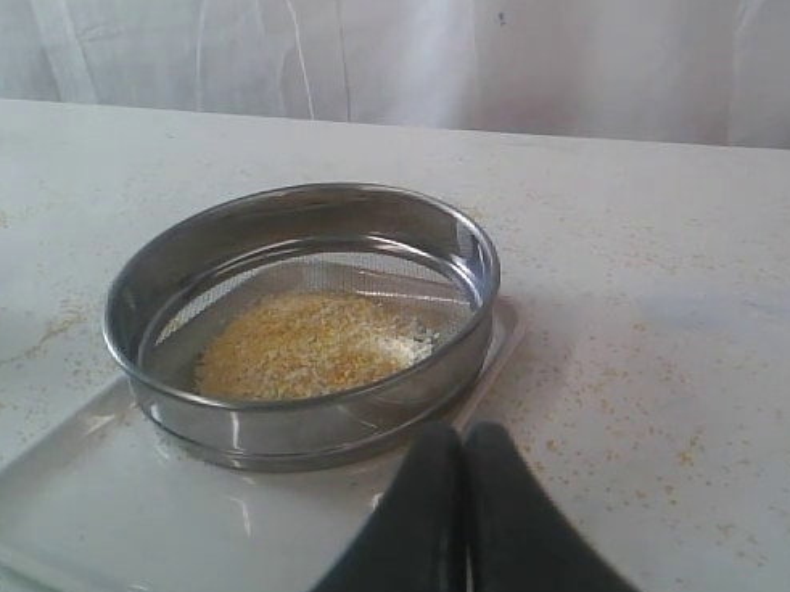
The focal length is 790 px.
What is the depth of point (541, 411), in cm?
40.0
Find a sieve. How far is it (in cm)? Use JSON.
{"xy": [393, 246], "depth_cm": 50.8}
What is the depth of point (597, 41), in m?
0.714
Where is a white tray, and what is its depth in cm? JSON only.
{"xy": [200, 552], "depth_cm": 33.6}
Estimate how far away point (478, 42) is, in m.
0.757
